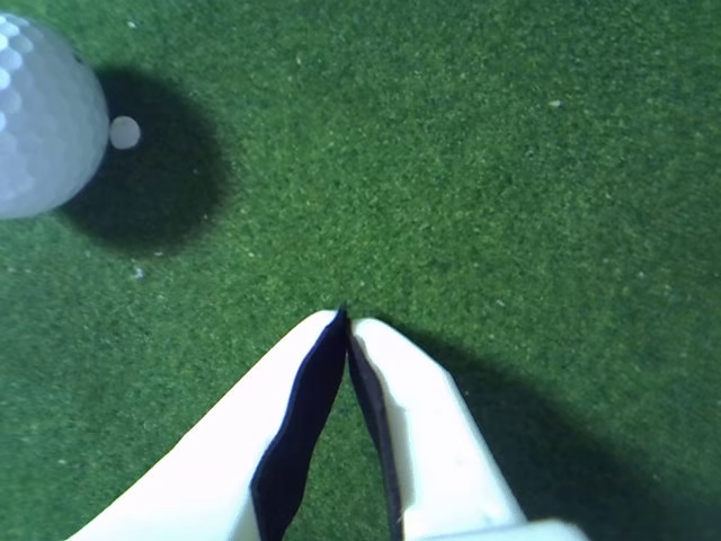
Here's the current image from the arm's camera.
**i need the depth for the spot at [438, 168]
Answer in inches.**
around 4.4 in

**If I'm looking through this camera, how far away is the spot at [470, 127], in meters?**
around 0.109 m

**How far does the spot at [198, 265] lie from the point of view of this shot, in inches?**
around 4.7 in

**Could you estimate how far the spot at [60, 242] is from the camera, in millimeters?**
around 119 mm

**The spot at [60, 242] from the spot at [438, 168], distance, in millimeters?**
around 115 mm

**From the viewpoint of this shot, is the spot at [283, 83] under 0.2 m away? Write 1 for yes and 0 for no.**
1

